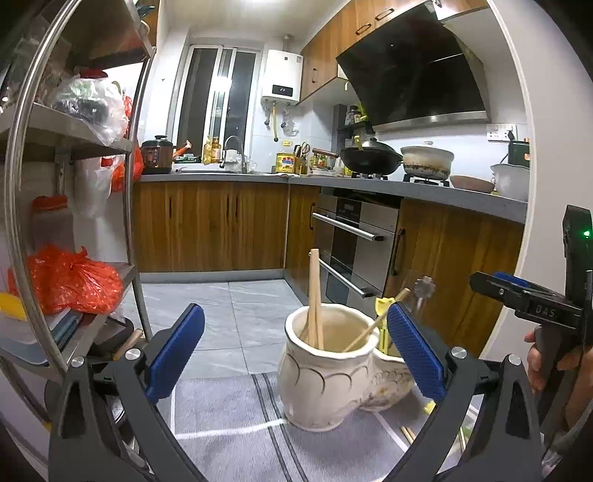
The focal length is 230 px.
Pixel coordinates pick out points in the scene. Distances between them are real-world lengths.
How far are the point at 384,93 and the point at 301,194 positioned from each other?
85.9 cm

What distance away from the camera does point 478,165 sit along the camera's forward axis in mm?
777

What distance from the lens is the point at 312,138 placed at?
1881 millimetres

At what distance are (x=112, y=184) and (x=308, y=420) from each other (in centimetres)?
136.8

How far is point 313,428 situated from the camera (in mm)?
189

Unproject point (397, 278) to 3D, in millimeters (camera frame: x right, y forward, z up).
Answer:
(327, 667, -110)

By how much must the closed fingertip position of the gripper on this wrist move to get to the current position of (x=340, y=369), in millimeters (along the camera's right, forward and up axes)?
(38, 30, -67)

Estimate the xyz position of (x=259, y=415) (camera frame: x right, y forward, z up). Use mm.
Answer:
(-40, 210, -201)

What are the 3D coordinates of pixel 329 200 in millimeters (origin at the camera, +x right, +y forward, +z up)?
(172, 1079, 207)

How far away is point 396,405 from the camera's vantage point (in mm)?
223

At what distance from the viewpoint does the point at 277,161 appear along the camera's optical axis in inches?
73.60

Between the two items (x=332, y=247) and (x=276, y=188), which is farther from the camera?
(x=276, y=188)

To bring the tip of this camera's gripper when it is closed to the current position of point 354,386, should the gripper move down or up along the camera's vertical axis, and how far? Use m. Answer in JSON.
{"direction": "down", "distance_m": 0.090}

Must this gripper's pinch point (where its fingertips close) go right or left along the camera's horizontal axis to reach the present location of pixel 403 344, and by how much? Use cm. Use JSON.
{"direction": "right", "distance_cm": 5.0}

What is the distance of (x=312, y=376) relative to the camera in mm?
164

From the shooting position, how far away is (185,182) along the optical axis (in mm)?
1359

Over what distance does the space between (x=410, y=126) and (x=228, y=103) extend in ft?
5.548

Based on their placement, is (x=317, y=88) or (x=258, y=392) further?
(x=317, y=88)

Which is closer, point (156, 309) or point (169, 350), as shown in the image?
point (169, 350)

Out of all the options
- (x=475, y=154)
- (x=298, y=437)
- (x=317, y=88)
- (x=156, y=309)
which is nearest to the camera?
(x=298, y=437)

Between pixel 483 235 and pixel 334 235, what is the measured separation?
0.710 meters

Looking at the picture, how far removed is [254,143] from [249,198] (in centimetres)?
76.1

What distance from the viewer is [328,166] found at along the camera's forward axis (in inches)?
72.32

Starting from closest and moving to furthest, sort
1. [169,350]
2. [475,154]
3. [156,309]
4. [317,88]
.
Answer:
[169,350], [475,154], [156,309], [317,88]

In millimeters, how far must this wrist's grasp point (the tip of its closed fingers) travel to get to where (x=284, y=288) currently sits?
1546

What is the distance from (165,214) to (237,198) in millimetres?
512

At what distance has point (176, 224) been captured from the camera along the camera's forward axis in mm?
1410
